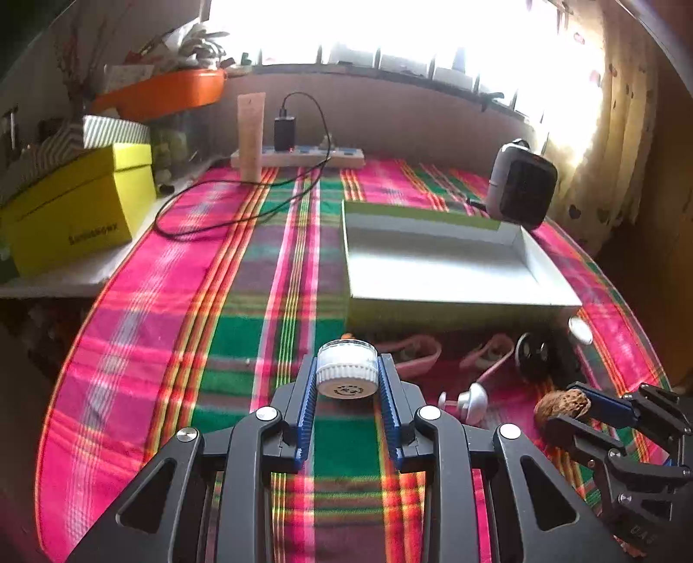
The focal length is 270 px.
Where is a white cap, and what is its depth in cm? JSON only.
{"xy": [347, 364], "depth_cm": 10.5}
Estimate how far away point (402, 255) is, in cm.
26.6
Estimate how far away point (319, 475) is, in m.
0.120
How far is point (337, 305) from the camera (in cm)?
21.1
